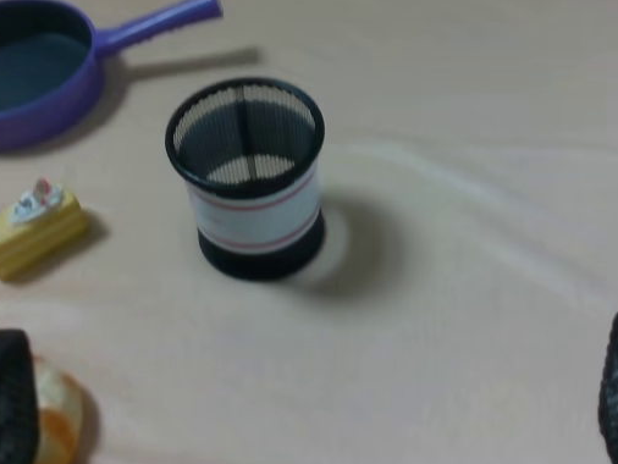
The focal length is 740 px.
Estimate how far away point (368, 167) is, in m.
0.521
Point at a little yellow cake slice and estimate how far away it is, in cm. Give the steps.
Pixel: (45, 220)
Edges: (15, 205), (48, 255)
Apparent span = √((48 − 15)² + (255 − 205)²) = 60 px
Actual span ≈ 3.9 cm
Distance from the camera = focal length × actual span ÷ apparent span = 740 × 3.9 ÷ 60 = 48.1 cm
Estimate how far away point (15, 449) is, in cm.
10.1
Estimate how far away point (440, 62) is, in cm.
58.7
